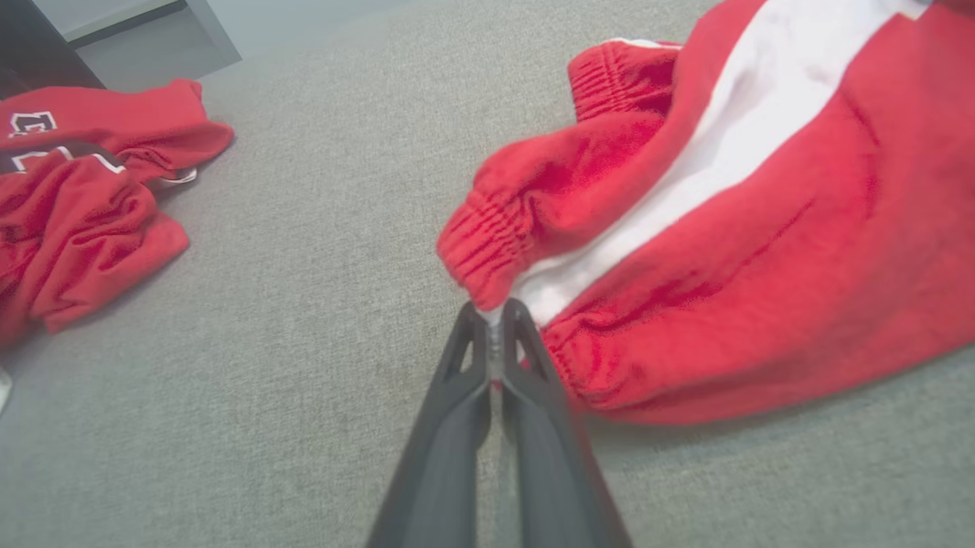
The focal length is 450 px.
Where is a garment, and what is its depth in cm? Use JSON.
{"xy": [787, 206], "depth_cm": 11.5}
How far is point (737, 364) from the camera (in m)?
0.11
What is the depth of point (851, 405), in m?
0.12
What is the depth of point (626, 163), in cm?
12.3
